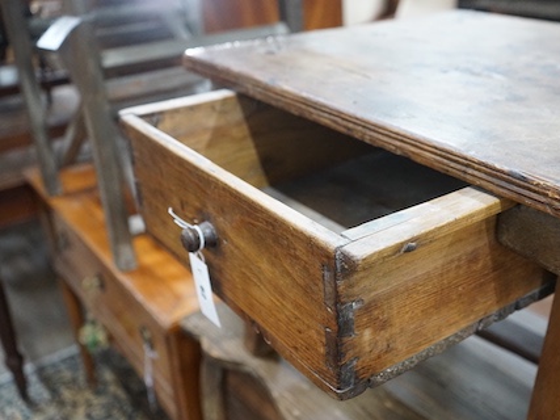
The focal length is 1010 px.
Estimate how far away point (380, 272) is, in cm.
79.7
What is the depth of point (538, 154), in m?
0.852
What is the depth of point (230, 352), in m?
1.336
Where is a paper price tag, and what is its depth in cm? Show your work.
Pixel: (203, 288)
Edge pixels: (194, 253), (218, 326)
Size in pixels = √((218 − 194)² + (326 − 253)²) = 77 px
Physical size ≈ 7.7 cm
Depth = focal length × physical size ÷ size in pixels = 1010 × 7.7 ÷ 77 = 101.0 cm
